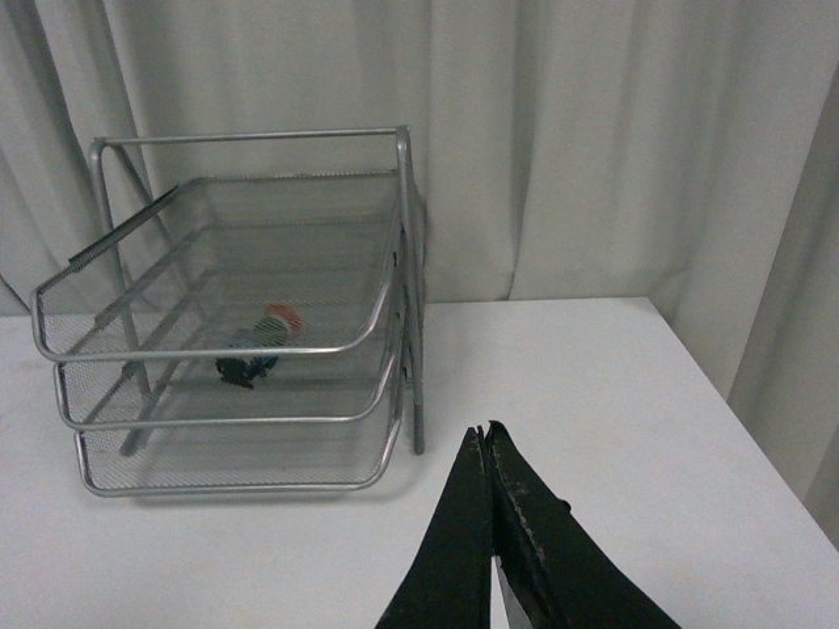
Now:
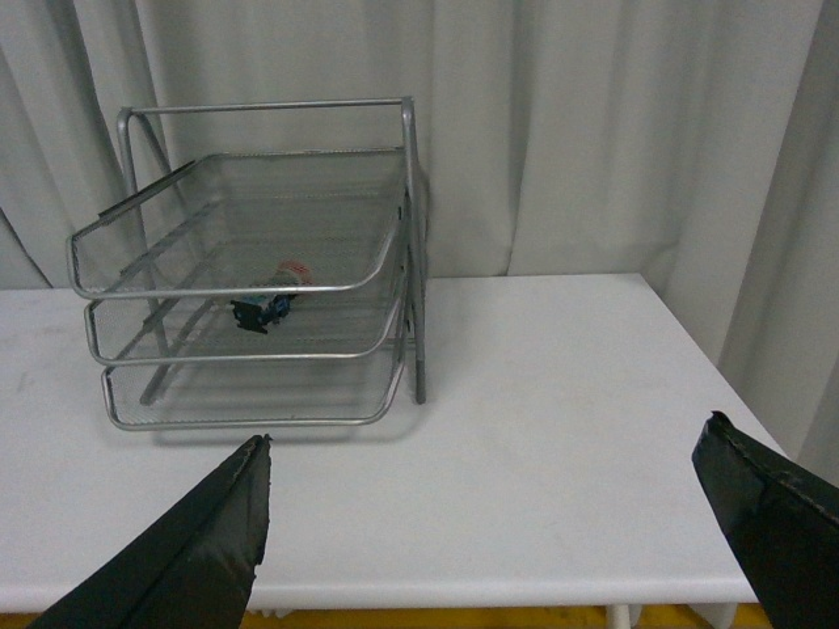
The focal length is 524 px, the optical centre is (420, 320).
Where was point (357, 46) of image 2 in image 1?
[348, 65]
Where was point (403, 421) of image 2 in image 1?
[400, 475]
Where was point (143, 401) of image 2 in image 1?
[123, 452]
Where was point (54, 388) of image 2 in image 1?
[29, 436]
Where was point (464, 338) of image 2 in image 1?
[465, 375]
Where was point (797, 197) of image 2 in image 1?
[817, 221]
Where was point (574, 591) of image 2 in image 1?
out of view
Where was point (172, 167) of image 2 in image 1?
[153, 194]
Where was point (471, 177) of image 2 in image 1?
[471, 201]
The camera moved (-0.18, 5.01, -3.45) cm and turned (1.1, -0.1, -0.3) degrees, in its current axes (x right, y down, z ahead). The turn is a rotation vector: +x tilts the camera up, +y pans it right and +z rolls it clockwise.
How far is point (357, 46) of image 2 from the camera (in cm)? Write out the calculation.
Match in image 1: (348, 65)
Lens distortion: small
Corrected for the turn = (348, 65) rotated by (-1.1, 0.1, 0.3) degrees = (351, 77)
Parallax in y = 77 - 46 = 31 px
Pixels from centre = 77 - 320 = -243 px
Depth = (focal length * move down - pixels from centre * move ahead) / parallax = (524 * 5.01 - (-243) * (-3.45)) / 31 = (2625.24 - 838.35) / 31 = 1786.89 / 31 = 57.6 cm
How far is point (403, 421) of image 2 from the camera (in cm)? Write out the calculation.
Match in image 1: (400, 475)
Lens distortion: small
Corrected for the turn = (400, 475) rotated by (-1.1, 0.1, 0.3) degrees = (400, 486)
Parallax in y = 486 - 421 = 65 px
Pixels from centre = 486 - 320 = 166 px
Depth = (focal length * move down - pixels from centre * move ahead) / parallax = (524 * 5.01 - 166 * (-3.45)) / 65 = (2625.24 - (-572.7)) / 65 = 3197.94 / 65 = 49.2 cm
